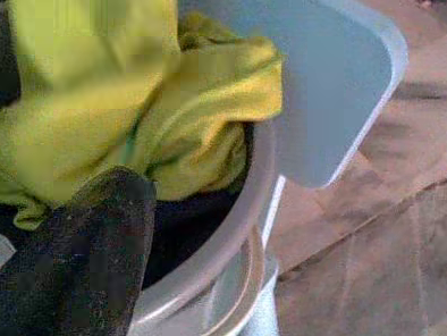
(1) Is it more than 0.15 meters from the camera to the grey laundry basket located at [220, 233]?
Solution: yes
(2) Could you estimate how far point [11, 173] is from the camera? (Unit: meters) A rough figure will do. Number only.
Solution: 0.31
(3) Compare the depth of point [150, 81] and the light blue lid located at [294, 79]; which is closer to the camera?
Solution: point [150, 81]
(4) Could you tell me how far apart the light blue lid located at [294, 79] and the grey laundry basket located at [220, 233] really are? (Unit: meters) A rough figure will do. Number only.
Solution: 0.17
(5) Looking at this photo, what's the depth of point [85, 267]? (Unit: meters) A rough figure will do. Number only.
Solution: 0.07
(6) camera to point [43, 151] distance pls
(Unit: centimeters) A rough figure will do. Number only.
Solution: 31
